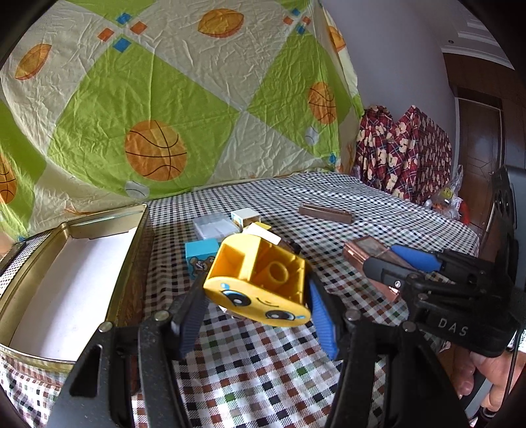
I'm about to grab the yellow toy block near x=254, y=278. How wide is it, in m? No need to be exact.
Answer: 0.05 metres
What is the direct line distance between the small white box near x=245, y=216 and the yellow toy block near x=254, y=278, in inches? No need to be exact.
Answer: 8 inches
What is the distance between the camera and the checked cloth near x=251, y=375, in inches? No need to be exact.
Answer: 4 inches
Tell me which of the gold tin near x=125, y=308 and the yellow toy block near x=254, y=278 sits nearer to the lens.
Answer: The yellow toy block
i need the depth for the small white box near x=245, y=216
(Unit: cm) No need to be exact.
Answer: 29 centimetres
